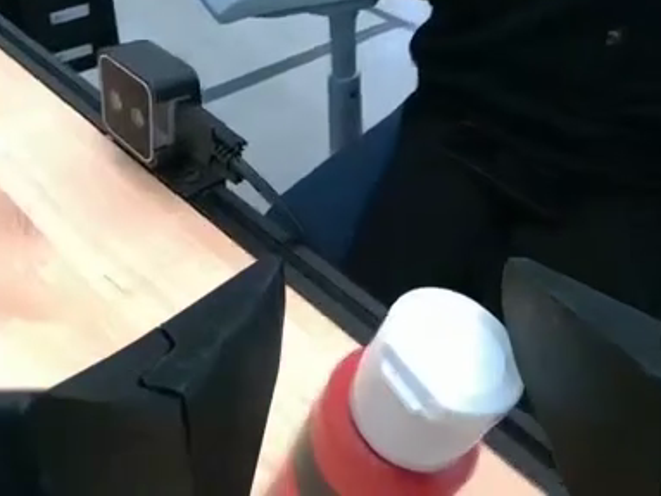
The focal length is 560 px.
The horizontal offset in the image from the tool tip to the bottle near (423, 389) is 5 millimeters right.
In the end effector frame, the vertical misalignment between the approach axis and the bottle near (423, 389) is 17 millimeters down.
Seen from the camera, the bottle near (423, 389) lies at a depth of 108 millimeters.
